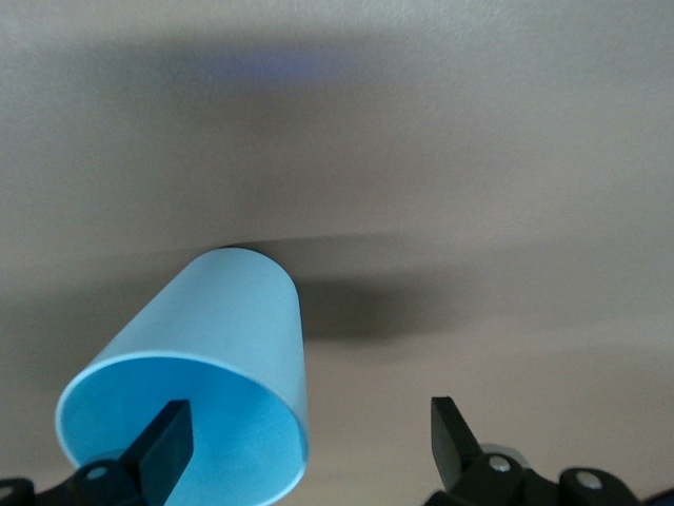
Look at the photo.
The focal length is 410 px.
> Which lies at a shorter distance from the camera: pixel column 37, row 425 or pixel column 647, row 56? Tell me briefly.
Should be pixel column 647, row 56.
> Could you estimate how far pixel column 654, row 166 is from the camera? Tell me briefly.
Looks like 166 millimetres.
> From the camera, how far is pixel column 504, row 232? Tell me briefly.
Estimated at 180 millimetres.
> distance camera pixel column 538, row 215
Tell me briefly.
Roughly 176 millimetres.
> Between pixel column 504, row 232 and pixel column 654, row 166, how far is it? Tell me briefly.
Roughly 64 millimetres in a straight line.
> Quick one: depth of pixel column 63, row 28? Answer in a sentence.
I'd estimate 142 millimetres.
